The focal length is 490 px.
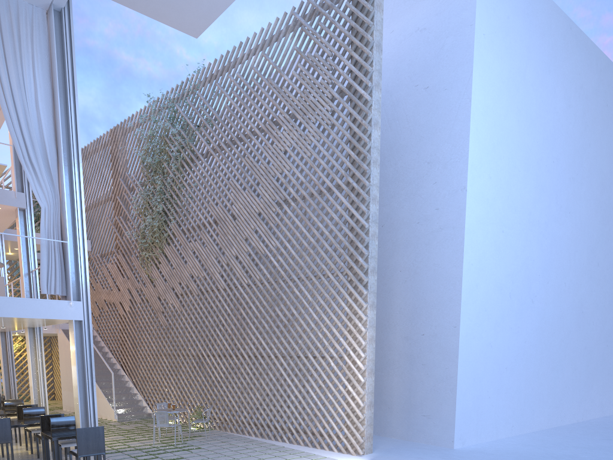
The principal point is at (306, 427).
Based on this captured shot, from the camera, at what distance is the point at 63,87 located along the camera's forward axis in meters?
4.16

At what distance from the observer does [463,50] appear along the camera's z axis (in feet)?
14.8

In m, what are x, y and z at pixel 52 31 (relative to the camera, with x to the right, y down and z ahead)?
(-2.08, -3.25, 4.03)

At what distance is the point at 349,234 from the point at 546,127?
9.61 ft

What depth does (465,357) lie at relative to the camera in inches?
194

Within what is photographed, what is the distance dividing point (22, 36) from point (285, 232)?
2587 millimetres

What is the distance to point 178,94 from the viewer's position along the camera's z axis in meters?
5.88

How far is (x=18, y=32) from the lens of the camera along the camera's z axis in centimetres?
398

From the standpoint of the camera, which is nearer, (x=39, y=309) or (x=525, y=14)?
(x=39, y=309)

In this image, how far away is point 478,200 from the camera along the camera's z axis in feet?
15.6

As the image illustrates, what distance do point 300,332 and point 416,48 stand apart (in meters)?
3.02

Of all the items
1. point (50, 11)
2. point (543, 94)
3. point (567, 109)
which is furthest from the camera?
point (567, 109)

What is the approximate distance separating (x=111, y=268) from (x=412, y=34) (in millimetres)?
5034

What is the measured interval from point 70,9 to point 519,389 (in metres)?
5.58

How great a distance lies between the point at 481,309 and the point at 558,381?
2100mm

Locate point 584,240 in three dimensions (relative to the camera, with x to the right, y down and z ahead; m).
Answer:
(3.59, -2.42, 6.36)

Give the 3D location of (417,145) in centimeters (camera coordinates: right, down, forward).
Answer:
(112, -284, 496)

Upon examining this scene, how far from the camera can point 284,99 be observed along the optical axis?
15.6 feet

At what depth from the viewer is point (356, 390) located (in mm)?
4611

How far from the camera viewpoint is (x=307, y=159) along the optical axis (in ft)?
15.2

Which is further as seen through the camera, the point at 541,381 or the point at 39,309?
the point at 541,381

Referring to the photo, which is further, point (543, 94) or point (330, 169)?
point (543, 94)

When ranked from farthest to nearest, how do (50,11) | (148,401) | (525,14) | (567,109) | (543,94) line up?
(148,401)
(567,109)
(543,94)
(525,14)
(50,11)
